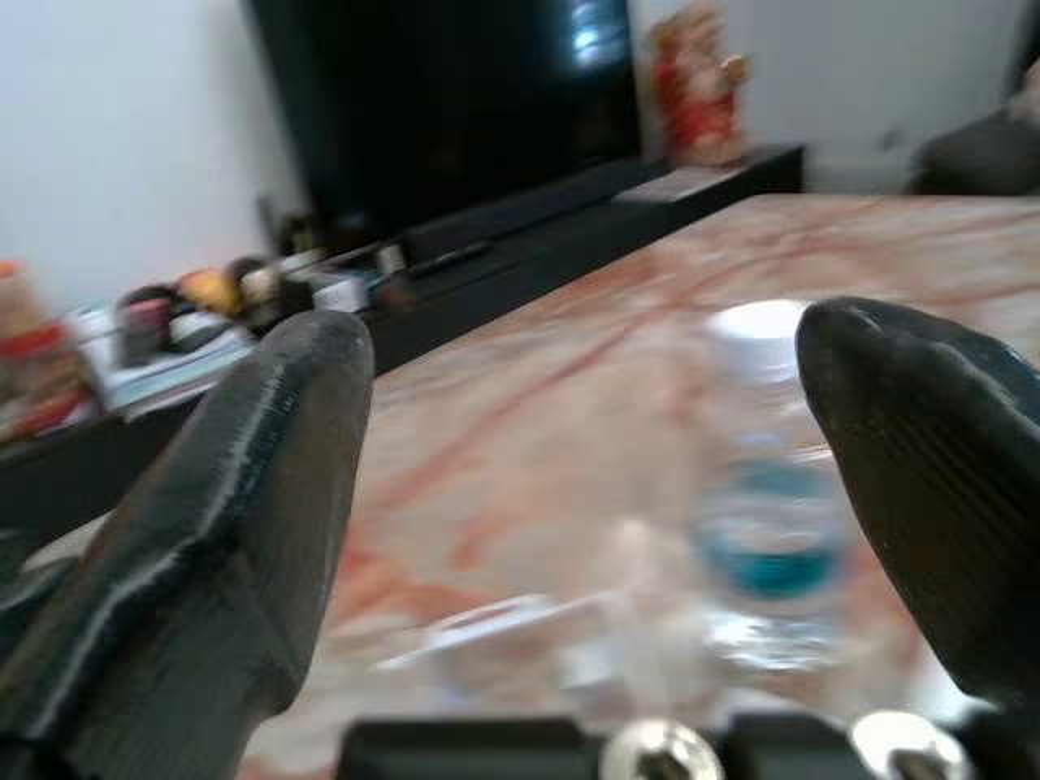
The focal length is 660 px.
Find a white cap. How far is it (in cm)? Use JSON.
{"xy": [753, 333], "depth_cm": 18.3}
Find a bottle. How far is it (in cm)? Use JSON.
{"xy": [771, 532], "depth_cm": 20.6}
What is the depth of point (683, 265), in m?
0.68
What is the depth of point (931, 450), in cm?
7.0
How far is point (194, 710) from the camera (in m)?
0.06
